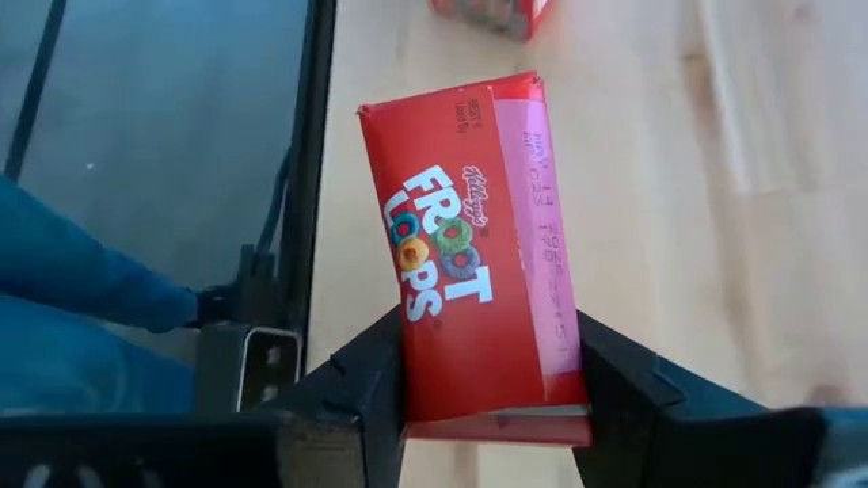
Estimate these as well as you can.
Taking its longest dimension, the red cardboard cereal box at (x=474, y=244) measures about 70 millimetres.
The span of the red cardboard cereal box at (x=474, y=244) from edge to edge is 32 millimetres.
